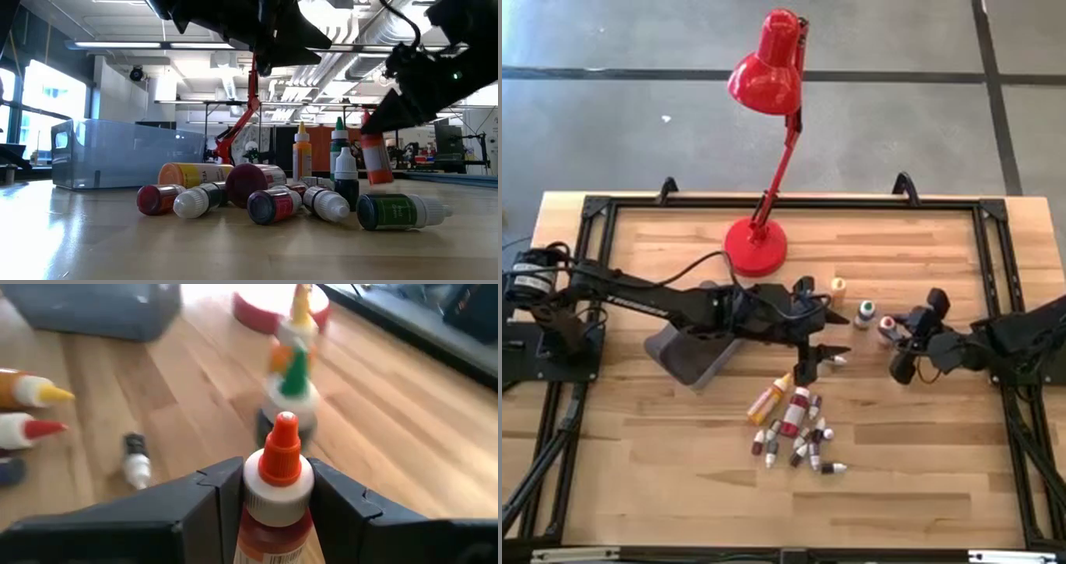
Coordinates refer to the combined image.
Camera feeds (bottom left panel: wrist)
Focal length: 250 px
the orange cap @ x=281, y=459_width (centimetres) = 1.2
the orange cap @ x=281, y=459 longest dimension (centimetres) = 2.4
